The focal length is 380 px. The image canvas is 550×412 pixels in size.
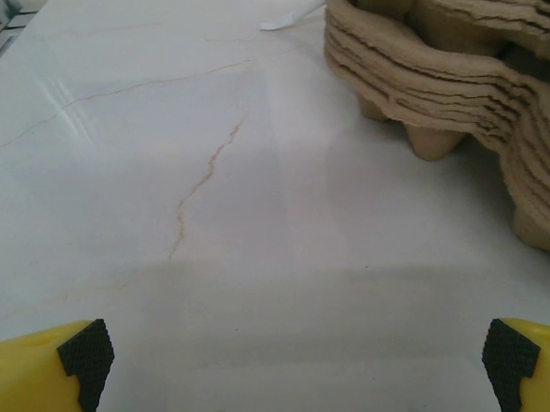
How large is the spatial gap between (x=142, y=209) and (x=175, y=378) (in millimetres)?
87

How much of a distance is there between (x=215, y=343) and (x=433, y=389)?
0.08 metres

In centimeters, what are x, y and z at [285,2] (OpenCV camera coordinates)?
(0.9, -17.3, 31.5)

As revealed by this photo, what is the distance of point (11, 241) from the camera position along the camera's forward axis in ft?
0.63

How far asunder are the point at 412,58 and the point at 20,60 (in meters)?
0.31

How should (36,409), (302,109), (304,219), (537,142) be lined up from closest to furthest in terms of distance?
(36,409) → (537,142) → (304,219) → (302,109)

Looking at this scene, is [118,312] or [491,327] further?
[118,312]

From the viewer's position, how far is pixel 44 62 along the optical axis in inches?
11.75

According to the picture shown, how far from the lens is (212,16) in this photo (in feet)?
1.03

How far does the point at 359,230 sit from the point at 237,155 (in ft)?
0.27

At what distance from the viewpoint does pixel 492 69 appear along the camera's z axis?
12.4 centimetres

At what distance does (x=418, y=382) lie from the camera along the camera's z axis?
13.2cm

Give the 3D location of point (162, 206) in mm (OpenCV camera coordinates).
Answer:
(-57, 0, 195)

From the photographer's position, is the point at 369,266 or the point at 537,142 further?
the point at 369,266

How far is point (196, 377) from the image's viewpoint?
143 mm

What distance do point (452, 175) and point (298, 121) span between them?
0.09m

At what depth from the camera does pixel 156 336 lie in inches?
6.09

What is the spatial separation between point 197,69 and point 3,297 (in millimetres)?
180

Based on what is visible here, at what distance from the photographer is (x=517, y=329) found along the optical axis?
0.08 m

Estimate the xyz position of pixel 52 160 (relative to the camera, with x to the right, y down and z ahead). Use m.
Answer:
(-0.132, -0.027, 0.226)

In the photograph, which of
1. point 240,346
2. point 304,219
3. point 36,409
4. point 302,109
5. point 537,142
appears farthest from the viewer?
point 302,109

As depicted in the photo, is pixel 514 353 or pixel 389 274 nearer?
pixel 514 353

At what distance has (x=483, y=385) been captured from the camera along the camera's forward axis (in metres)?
0.13
